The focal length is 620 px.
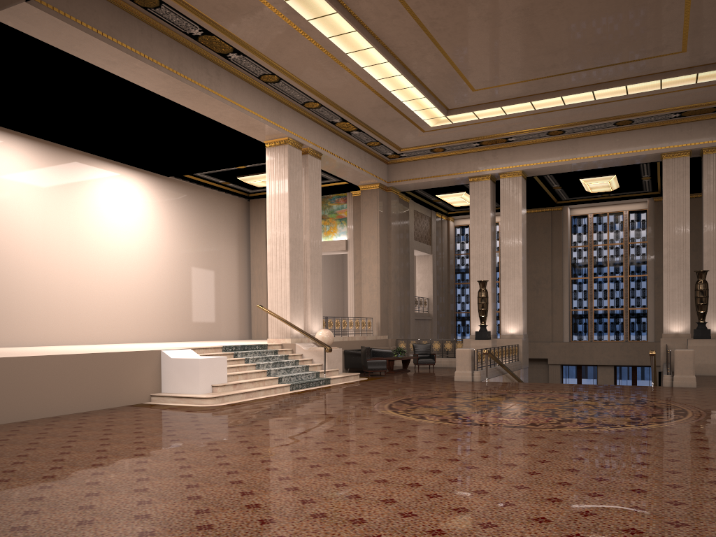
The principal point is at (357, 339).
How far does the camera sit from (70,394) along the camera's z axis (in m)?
9.96

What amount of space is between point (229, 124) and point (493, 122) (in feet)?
25.5

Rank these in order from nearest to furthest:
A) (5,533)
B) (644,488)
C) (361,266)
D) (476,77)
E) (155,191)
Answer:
(5,533) < (644,488) < (476,77) < (155,191) < (361,266)

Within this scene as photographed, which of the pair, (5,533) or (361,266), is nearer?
(5,533)

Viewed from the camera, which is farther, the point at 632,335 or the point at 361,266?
the point at 632,335

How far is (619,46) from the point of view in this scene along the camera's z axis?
44.2 ft

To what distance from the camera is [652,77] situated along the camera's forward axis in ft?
49.3

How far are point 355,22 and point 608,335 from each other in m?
18.0

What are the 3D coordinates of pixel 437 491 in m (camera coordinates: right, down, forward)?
(0.64, 1.23, 4.96)

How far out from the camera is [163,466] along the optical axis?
236 inches

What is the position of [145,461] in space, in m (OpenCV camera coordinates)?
(-2.15, 1.24, 6.23)

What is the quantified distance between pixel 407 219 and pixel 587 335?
363 inches

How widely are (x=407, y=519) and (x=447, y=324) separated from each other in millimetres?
23947

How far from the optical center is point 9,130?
15.2 m

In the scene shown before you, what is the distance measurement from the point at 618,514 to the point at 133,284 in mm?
17094

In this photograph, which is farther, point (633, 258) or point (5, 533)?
point (633, 258)

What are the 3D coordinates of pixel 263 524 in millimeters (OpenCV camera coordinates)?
(-644, 1256, 4186)

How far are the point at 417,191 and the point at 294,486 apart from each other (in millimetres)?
19611

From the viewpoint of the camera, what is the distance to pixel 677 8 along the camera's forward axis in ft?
38.9

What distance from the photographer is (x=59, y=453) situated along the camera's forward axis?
22.0 feet

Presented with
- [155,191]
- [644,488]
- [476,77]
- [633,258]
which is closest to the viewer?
[644,488]

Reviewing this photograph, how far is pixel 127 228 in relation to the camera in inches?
730

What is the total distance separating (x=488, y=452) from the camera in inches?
257
